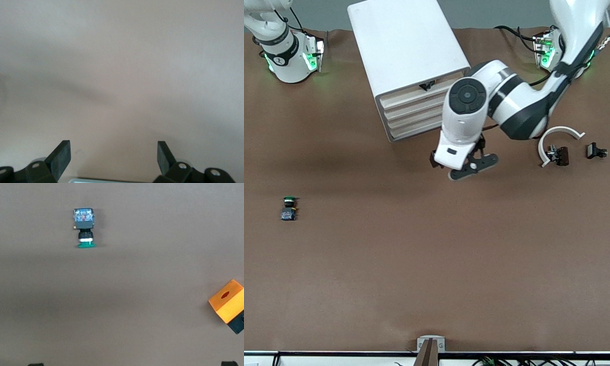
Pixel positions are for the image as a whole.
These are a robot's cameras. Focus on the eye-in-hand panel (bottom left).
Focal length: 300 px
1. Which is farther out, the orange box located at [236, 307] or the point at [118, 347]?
the point at [118, 347]
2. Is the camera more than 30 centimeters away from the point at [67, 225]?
yes
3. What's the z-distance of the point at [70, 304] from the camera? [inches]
26.1 inches
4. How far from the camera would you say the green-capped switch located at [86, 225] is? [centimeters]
59.5 centimeters
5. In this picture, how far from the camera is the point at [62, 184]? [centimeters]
60.5 centimeters
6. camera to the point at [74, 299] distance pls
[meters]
0.659 meters
